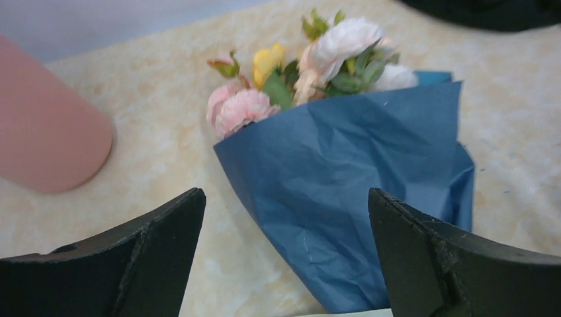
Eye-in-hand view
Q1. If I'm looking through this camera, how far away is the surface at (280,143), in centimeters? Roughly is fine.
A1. 24

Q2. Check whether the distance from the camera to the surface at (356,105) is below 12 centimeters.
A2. No.

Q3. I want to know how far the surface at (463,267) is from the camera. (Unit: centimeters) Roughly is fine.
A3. 7

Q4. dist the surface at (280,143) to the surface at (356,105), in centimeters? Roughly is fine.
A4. 7

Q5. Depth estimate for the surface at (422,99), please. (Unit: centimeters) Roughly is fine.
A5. 24

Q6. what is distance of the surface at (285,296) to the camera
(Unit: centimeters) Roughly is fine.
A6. 29

